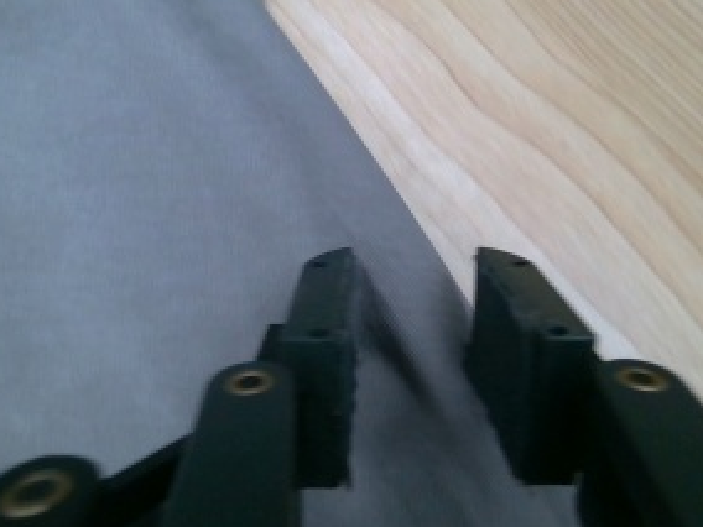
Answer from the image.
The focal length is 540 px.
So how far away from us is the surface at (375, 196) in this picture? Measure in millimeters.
111
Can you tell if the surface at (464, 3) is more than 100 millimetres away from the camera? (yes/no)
yes
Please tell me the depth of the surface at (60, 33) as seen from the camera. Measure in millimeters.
120
